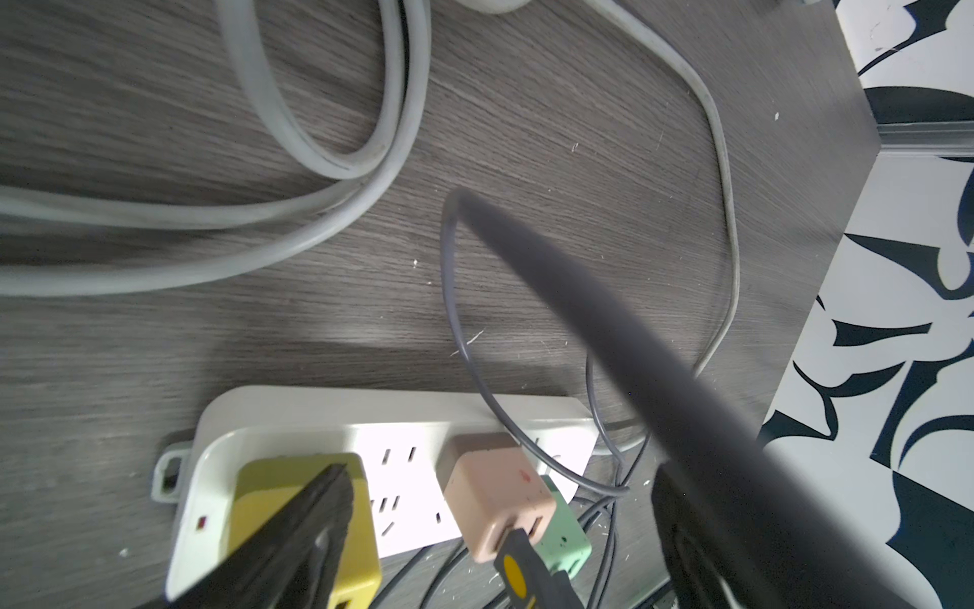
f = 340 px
**Is the white power strip located at (x=397, y=428) less than 5.1cm from the gripper's fingertips?**
no

**From the fingertips, how far forward (along the gripper axis) is the yellow charger located at (x=272, y=480)?**
1.3cm ahead.

**Give me the side offset to the yellow charger located at (x=272, y=480), measured from the fingertips.**
Looks like 7.5cm to the left.

**What's the spacing between the jaw tips and the green charger located at (x=563, y=548)?**
Looks like 10.7cm.

